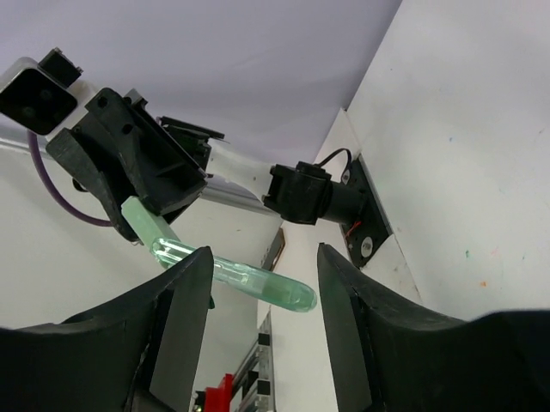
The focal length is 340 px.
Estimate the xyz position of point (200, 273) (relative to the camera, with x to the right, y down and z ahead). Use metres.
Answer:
(-0.027, 0.023, 0.120)

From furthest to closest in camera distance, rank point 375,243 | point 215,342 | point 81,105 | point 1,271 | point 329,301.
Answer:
point 215,342 > point 1,271 > point 375,243 > point 81,105 > point 329,301

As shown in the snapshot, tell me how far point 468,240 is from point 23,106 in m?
0.387

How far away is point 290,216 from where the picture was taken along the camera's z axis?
0.487 metres

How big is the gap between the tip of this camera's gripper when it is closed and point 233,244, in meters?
0.926

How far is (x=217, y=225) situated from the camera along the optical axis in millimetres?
1004

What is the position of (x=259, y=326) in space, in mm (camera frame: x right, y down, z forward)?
(-46, 324, 930)

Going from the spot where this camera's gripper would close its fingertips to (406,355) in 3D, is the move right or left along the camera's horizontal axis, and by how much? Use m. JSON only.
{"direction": "right", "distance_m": 0.024}

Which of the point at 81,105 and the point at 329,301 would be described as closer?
the point at 329,301

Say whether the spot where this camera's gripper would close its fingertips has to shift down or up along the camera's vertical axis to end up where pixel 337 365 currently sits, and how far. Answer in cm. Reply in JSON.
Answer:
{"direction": "down", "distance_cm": 2.5}

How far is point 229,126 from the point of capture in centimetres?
74.9

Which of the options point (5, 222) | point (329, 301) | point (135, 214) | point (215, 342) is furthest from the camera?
point (215, 342)

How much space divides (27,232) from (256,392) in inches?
31.18

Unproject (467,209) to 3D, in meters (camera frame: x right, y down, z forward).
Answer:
(0.186, 0.001, 0.328)

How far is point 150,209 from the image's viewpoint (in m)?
0.185

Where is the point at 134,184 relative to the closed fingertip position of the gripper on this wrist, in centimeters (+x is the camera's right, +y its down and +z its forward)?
(-7.7, -3.3, 4.8)

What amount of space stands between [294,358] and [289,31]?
2.052 ft

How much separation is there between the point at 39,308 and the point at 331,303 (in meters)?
1.405

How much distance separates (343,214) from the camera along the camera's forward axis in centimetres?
51.0

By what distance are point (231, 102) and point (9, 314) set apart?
113.2cm

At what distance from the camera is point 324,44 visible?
2.092 ft

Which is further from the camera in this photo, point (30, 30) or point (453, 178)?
point (30, 30)

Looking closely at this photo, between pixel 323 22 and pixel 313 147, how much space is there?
0.863 feet

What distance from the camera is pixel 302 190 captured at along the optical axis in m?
0.477

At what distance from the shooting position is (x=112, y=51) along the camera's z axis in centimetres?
63.2

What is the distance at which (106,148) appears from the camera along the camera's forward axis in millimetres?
238

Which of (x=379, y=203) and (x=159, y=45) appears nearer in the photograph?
(x=379, y=203)
